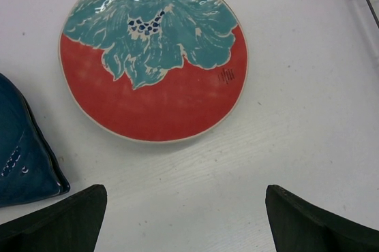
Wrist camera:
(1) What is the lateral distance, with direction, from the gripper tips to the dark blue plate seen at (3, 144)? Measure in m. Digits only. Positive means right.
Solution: -0.203
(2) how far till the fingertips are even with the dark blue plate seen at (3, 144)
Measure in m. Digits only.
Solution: 0.113
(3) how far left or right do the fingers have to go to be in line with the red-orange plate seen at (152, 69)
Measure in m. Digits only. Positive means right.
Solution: -0.044
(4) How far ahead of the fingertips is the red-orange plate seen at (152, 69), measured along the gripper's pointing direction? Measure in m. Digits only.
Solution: 0.201
